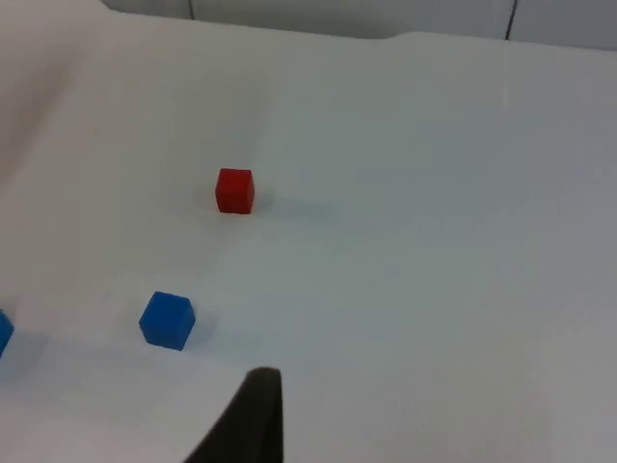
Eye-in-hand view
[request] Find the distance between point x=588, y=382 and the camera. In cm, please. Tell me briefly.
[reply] About 42.8 centimetres from the camera.
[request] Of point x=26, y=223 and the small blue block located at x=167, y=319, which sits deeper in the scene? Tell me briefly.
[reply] Point x=26, y=223, I'd say.
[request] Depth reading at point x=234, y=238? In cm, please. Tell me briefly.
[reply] Depth: 51.8 centimetres.
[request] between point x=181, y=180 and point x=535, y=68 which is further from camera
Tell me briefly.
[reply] Point x=535, y=68 is further away.
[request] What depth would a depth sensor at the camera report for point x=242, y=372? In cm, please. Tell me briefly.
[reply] About 43.4 centimetres from the camera.
